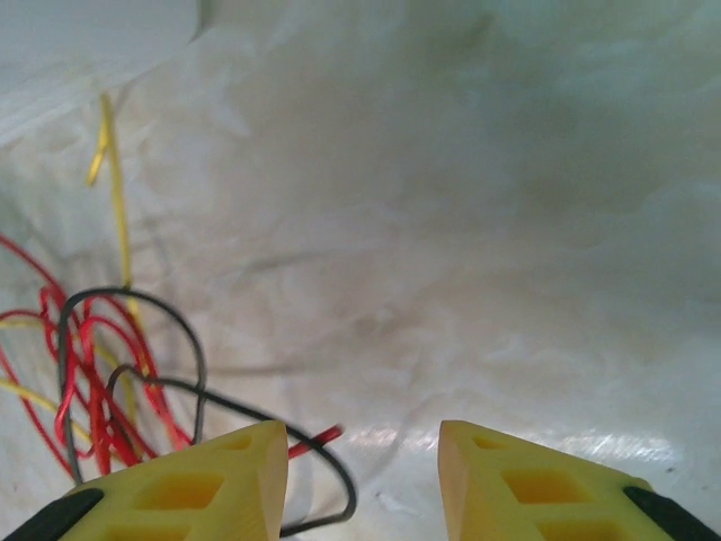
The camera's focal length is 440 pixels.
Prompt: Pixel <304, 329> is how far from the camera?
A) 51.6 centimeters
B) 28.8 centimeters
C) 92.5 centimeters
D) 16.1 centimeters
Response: D

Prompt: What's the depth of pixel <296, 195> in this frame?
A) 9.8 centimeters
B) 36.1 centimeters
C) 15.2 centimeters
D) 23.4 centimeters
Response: C

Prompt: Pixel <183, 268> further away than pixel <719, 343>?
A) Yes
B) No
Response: A

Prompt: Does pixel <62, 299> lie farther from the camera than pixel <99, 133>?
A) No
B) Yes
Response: B

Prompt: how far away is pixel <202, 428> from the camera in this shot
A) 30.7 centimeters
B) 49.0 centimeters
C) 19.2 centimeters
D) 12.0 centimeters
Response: C

